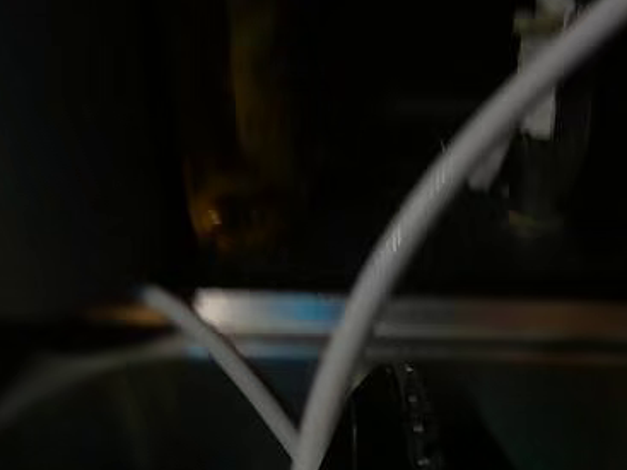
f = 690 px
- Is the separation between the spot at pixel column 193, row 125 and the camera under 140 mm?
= no
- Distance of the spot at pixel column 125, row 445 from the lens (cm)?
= 37.0
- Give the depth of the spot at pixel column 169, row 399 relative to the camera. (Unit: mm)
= 362
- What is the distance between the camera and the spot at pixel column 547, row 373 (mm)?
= 327
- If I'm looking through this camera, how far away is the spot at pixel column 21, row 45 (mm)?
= 274
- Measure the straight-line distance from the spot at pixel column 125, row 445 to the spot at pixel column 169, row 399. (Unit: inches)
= 1.5
